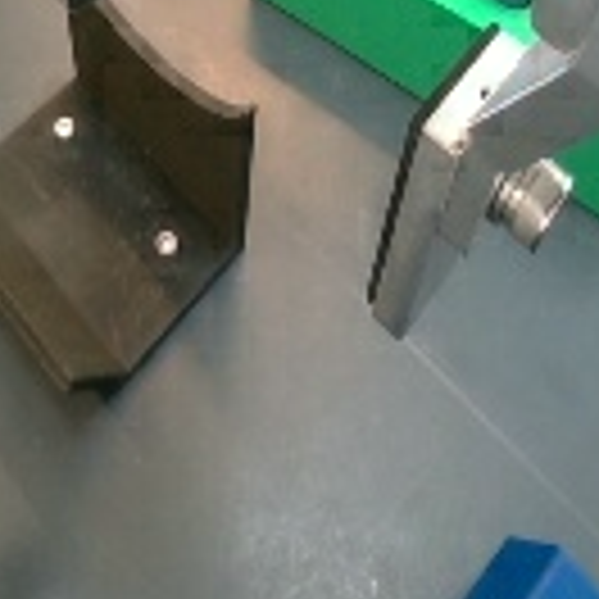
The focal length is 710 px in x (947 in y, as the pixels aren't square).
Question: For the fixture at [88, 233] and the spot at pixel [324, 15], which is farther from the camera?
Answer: spot at pixel [324, 15]

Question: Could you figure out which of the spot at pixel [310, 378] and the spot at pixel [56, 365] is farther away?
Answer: spot at pixel [310, 378]

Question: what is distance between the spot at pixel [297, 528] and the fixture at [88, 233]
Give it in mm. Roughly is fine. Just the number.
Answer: 139

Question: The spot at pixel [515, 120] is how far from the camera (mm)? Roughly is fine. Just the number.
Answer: 105

